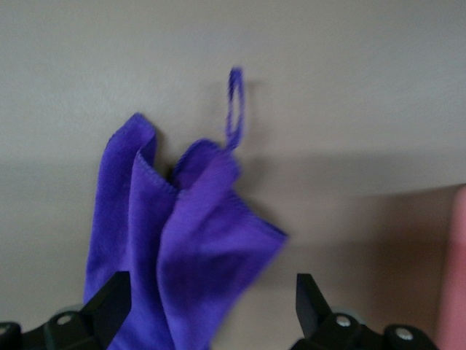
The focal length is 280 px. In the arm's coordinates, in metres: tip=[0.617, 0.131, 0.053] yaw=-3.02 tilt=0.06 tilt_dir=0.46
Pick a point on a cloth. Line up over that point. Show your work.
Cloth: pixel (191, 244)
Spot straight below the gripper: (221, 255)
Offset right in the picture ≈ -0.019 m
Offset up in the picture ≈ 0.011 m
Picture right, in the arm's axes = (cos(yaw), sin(yaw)) = (cos(-3.02), sin(-3.02)) = (-0.993, -0.121)
Picture up, in the arm's axes = (-sin(yaw), cos(yaw)) = (0.121, -0.993)
Move = offset right × picture right + offset up × picture up = -0.019 × (-0.993, -0.121) + 0.011 × (0.121, -0.993) = (0.020, -0.009) m
Target = tip + move = (0.617, 0.131) + (0.020, -0.009) = (0.637, 0.122) m
Distance to move = √(0.020² + (-0.009)²) = 0.022 m
Already lined up (within 0.02 m)? 0.022 ≥ 0.02, so no
